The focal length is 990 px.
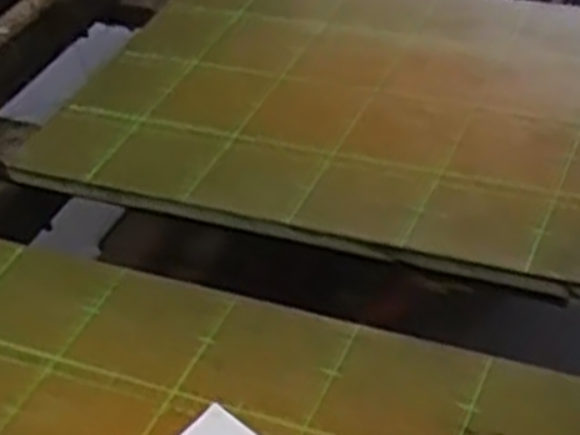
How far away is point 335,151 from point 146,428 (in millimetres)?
313

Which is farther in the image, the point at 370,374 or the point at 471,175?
the point at 471,175

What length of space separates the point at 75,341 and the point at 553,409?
350 millimetres

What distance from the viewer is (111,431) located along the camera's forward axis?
678 mm

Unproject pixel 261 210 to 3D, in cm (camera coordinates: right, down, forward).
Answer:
(-2.3, -0.6, 83.4)

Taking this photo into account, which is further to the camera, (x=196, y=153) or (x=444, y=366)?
(x=196, y=153)

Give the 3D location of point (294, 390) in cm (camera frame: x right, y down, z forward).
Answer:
(0.3, 12.0, 68.4)

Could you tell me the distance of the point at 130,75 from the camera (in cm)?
100.4

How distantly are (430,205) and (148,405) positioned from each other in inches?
10.96

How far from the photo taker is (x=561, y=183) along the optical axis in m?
0.802

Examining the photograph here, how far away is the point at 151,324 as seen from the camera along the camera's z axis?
75.0cm

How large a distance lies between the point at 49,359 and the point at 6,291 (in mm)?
84

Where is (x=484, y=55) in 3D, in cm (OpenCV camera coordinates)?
(18.9, -15.8, 95.3)

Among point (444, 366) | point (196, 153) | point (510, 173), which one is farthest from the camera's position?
point (196, 153)

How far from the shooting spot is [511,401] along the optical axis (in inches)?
25.41

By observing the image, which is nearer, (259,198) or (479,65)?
(259,198)

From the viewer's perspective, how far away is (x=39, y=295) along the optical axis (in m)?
0.783

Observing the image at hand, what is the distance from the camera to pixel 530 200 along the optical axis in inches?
31.17

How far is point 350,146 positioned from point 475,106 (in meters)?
0.124

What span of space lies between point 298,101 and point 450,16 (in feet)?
0.632

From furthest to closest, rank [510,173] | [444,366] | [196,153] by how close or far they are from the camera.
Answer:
[196,153], [510,173], [444,366]

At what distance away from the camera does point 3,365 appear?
2.415 ft

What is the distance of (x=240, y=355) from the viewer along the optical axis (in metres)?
0.714
